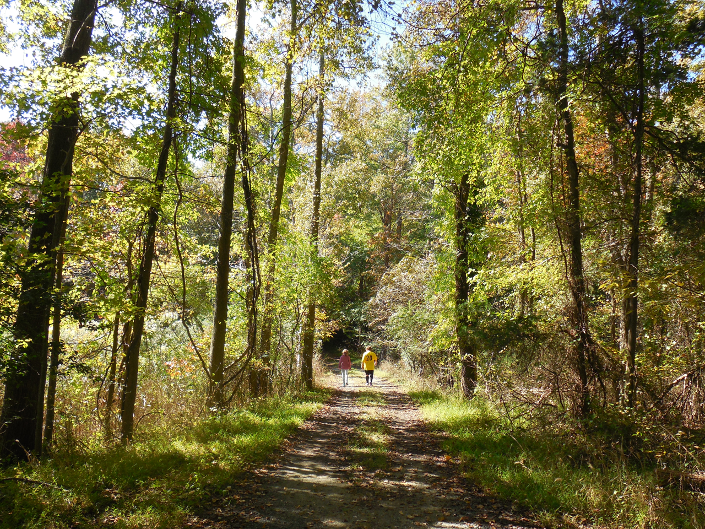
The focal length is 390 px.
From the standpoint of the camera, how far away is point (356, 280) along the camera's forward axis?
34.5 m

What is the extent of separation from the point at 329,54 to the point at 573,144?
4660 millimetres

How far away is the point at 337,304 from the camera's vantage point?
630 inches

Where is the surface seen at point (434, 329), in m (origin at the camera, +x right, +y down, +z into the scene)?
(2.37, 1.88, 11.23)

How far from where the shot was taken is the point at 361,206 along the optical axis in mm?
28281

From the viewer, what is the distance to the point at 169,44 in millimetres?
7043

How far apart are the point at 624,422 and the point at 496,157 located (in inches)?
216

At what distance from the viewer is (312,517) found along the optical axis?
447 cm

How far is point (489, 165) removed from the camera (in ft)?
32.5

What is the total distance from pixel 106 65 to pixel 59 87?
0.71 metres

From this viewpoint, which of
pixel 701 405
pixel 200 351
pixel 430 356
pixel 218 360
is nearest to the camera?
pixel 701 405

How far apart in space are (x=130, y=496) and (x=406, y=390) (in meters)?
12.6

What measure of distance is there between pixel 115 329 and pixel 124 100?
17.7 feet

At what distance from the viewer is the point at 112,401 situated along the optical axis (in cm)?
848

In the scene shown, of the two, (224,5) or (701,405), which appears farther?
(224,5)

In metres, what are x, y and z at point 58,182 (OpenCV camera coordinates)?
(-4.13, -1.15, 5.47)

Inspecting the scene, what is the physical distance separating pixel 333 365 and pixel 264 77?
987 inches

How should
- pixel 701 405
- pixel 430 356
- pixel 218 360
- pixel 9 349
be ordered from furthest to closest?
1. pixel 430 356
2. pixel 218 360
3. pixel 701 405
4. pixel 9 349

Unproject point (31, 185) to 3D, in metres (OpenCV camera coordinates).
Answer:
(-3.52, -0.87, 4.27)

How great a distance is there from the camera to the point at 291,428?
27.5ft

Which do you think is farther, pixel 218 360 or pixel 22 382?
pixel 218 360

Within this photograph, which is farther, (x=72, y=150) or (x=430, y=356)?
(x=430, y=356)

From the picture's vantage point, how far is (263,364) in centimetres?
1121
